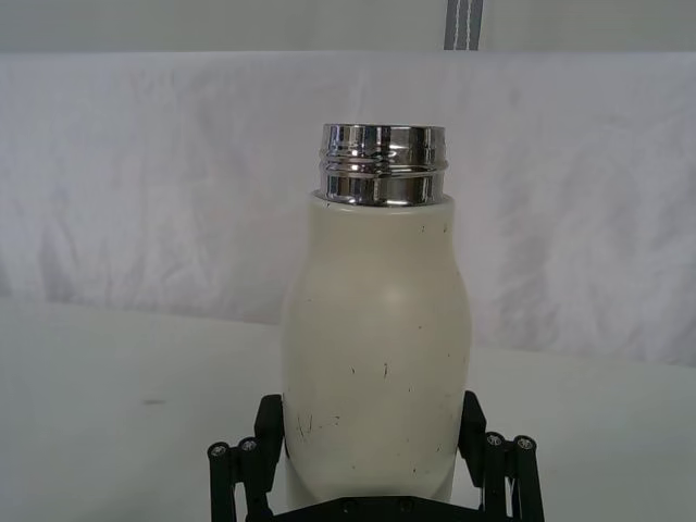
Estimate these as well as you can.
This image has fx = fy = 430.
Q1. How do the spot at column 524, row 62 and the spot at column 361, row 174 compare, which is closer to the camera?
A1. spot at column 361, row 174

Q2. How do the spot at column 143, row 406 and the spot at column 12, row 173 compare, which is closer to the camera?
A2. spot at column 143, row 406

Q3. How do the spot at column 398, row 152 and the spot at column 87, row 473 compare, which is closer to the camera?
A3. spot at column 398, row 152

Q4. What's the camera depth reading for the spot at column 182, row 274 in inches? Just the number.
A4. 23.0

Q5. Distance, the spot at column 524, row 62 to the spot at column 143, row 406 in inches? Just the number.
A5. 19.3

Q6. Give the 3D distance separating the spot at column 182, row 274 and the spot at column 361, row 174. (Unit: inches) Just the number.
A6. 20.5

